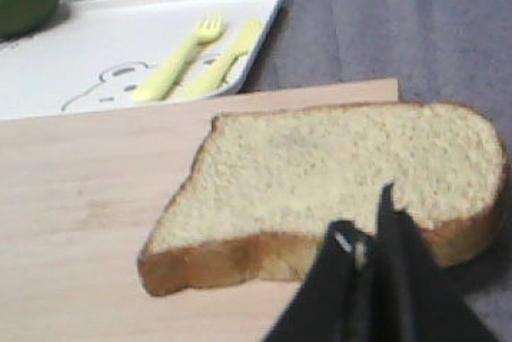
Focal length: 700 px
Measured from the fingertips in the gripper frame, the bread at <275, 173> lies 0.040 m to the left, 0.075 m down and 0.172 m forward.
